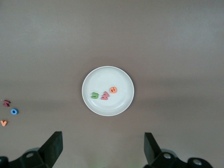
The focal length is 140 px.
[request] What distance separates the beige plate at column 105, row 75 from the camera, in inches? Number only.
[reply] 21.0
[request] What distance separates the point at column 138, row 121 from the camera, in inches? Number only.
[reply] 23.1
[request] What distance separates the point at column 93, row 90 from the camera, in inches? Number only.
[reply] 21.6
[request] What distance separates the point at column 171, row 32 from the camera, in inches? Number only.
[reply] 19.7
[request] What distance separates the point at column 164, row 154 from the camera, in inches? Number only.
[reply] 4.1
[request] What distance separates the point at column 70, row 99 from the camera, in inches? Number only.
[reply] 22.3
